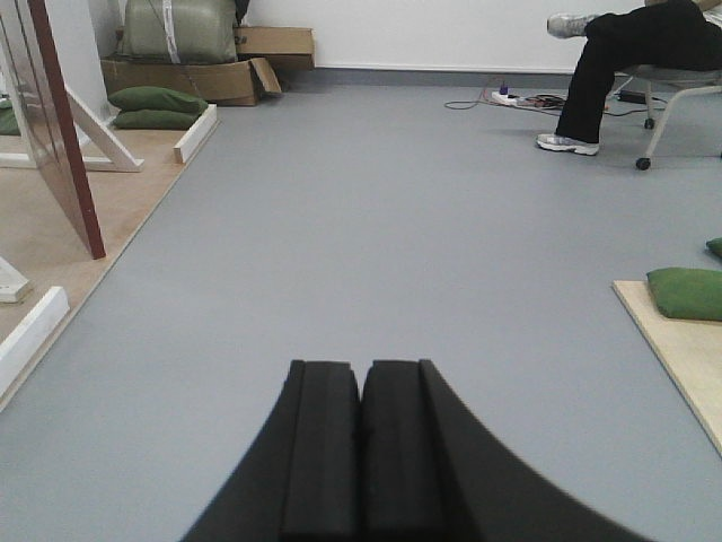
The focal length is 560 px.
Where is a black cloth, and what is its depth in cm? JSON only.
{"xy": [668, 34], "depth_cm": 237.7}
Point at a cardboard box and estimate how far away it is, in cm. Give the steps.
Location: (287, 47)
Endpoints: (274, 66), (275, 27)
Size in pixels = sqrt((275 - 274)^2 + (66 - 27)^2) = 39 px
Real size ≈ 22.8 cm
Distance = focal length * real size / size in pixels = 560 * 22.8 / 39 = 327.4 cm
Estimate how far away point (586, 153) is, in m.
2.759
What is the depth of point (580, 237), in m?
2.043
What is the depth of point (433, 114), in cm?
328.2
